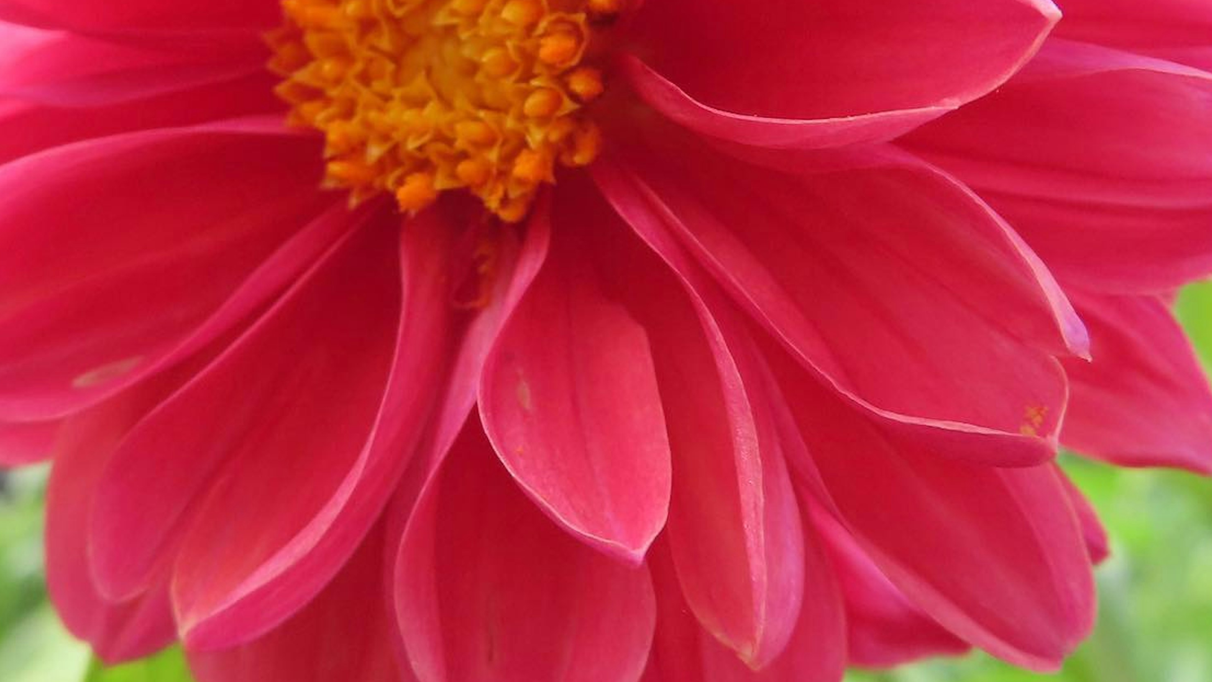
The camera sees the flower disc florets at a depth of 5.6 inches.
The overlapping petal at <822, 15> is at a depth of 5.0 inches.
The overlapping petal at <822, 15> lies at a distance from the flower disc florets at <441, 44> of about 1.2 inches.
